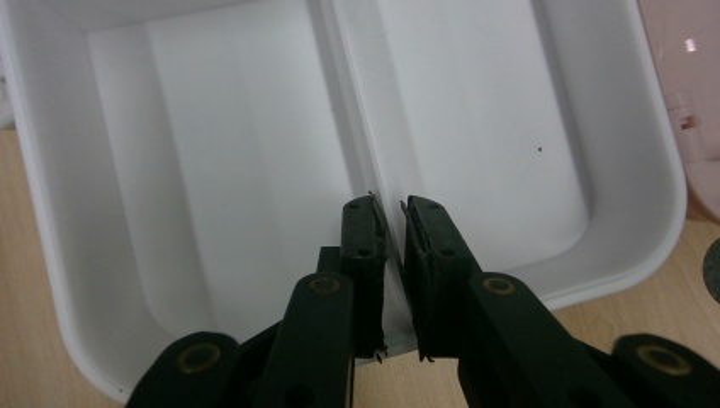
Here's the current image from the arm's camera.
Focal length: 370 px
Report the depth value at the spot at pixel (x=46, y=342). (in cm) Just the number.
20.4

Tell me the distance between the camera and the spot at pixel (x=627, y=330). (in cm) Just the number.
22.9

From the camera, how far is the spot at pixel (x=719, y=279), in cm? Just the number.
23.6

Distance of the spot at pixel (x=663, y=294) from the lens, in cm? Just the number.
23.2

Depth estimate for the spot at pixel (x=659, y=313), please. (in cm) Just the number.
23.1

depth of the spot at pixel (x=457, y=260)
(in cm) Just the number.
7.7

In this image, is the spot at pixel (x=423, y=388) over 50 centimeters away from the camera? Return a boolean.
false

